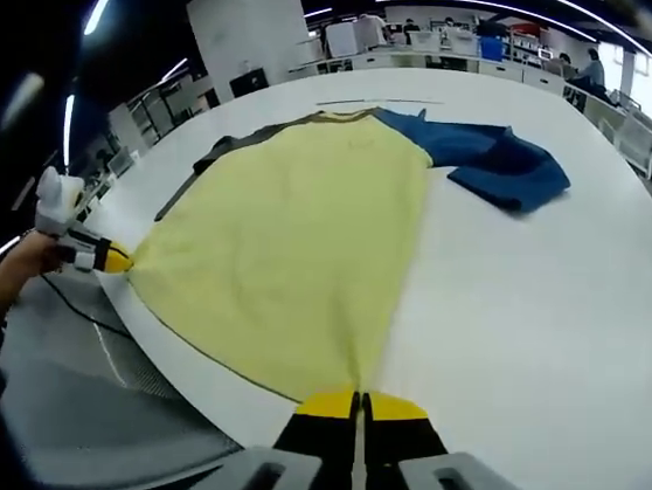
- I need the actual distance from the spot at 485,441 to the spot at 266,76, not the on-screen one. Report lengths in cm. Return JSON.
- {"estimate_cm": 304.4}
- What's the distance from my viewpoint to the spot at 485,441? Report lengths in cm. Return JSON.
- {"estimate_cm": 7.4}
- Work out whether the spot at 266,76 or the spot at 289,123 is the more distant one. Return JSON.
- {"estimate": "spot at 266,76"}
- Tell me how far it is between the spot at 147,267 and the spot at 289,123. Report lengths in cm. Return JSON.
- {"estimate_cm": 35.0}
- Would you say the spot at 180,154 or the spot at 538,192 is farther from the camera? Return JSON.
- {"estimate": "spot at 180,154"}
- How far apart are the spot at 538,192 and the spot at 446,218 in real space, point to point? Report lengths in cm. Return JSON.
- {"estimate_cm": 11.6}
